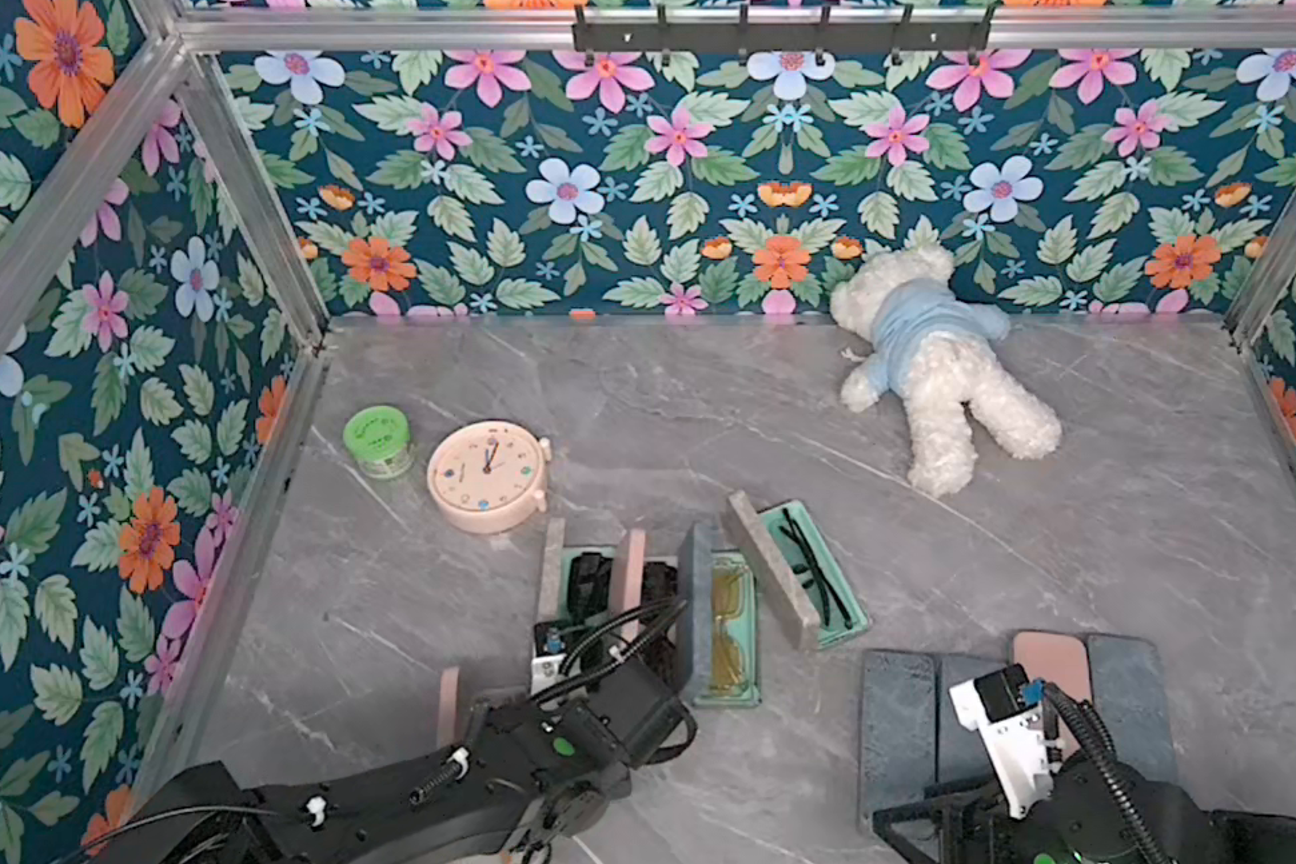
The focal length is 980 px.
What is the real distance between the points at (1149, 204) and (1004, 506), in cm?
40.2
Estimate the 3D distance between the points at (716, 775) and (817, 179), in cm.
64.4
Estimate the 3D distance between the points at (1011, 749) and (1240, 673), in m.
0.421
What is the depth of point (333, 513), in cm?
105.6
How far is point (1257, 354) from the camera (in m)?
1.252
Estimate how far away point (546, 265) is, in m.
1.204
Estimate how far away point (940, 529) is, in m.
1.033
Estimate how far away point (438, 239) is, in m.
1.162
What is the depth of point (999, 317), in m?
1.148
